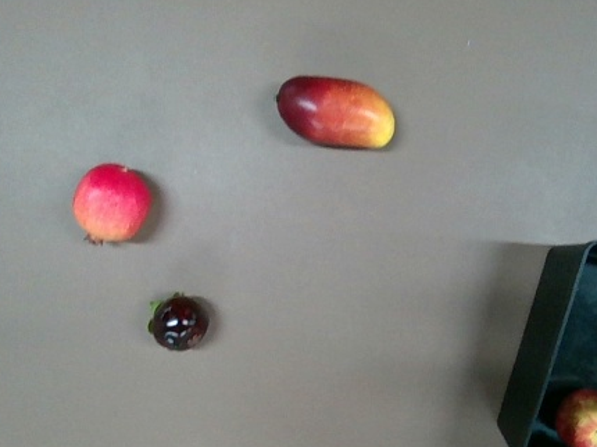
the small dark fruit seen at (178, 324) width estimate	5.8 centimetres
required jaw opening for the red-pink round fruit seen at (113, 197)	6.8 centimetres
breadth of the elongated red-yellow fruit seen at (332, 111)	6.5 centimetres
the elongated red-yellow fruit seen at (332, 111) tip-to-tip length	11.6 centimetres
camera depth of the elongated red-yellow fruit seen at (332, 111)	52.5 centimetres
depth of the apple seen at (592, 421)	55.5 centimetres
